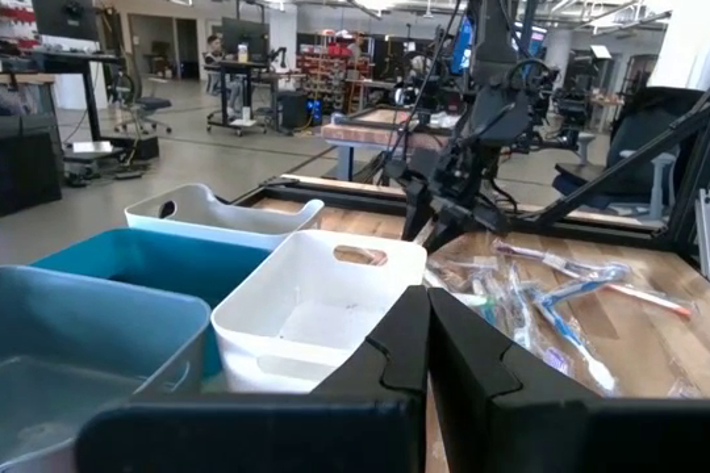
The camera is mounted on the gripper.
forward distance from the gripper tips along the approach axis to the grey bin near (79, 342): 19.1 centimetres
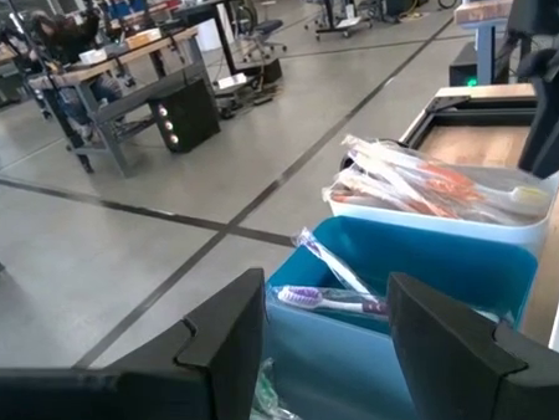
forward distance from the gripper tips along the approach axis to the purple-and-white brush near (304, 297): 16.6 centimetres
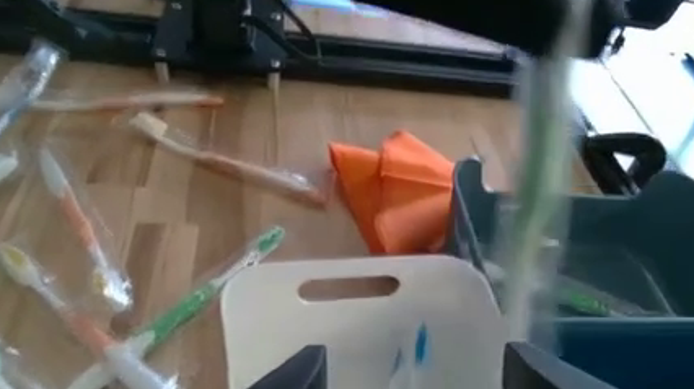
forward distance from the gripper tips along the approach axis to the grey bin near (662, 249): 29.5 centimetres
